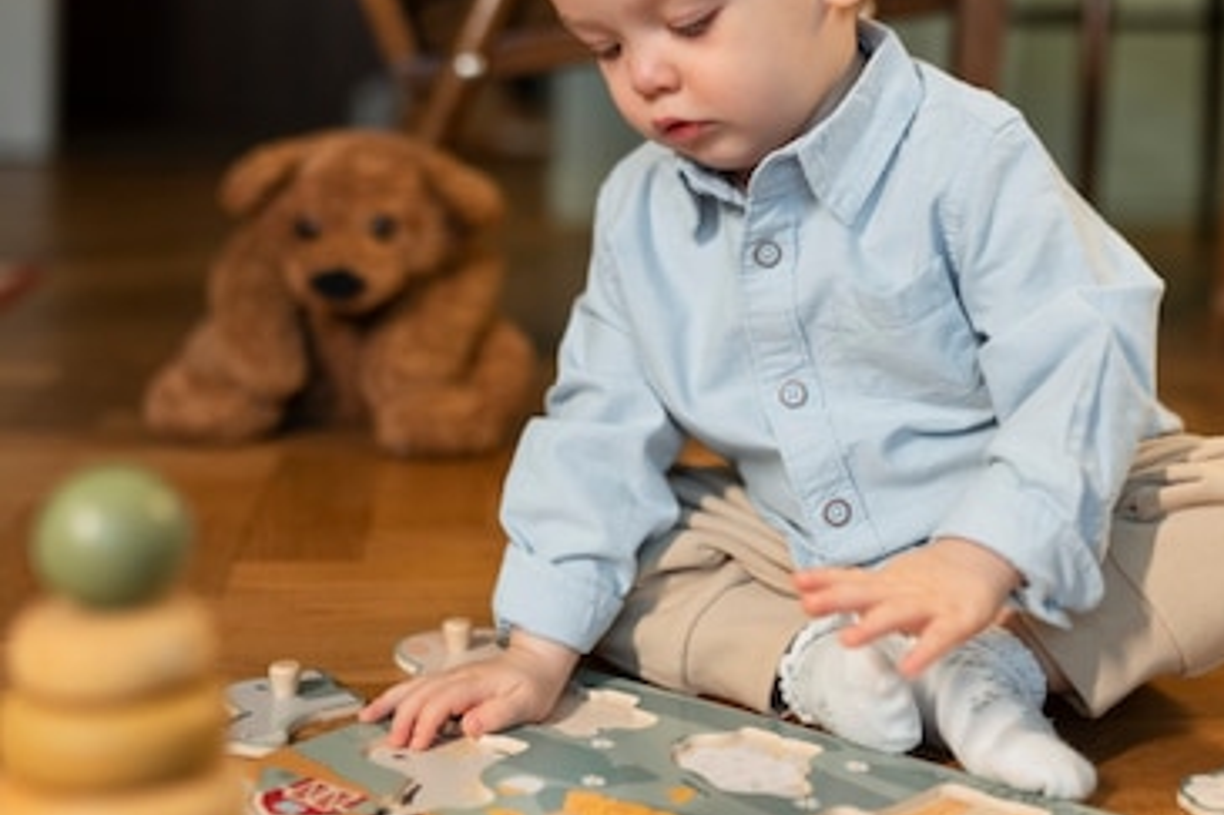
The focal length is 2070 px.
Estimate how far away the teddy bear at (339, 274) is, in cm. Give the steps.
Endpoints: (147, 388), (536, 385)
True size: about 33.6 cm
Apparent size = sqrt((536 - 147)^2 + (388 - 385)^2) = 389 px
Depth = focal length * true size / apparent size = 2070 * 33.6 / 389 = 178.8 cm
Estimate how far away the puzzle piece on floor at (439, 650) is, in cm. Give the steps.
Endpoints: (393, 662), (496, 630)
True size: about 6.0 cm
Apparent size = sqrt((496 - 393)^2 + (662 - 630)^2) = 108 px
Depth = focal length * true size / apparent size = 2070 * 6.0 / 108 = 115.0 cm
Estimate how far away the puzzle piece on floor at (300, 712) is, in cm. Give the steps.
Endpoints: (229, 750), (355, 694)
True size: about 6.9 cm
Apparent size = sqrt((355 - 229)^2 + (750 - 694)^2) = 138 px
Depth = focal length * true size / apparent size = 2070 * 6.9 / 138 = 103.5 cm
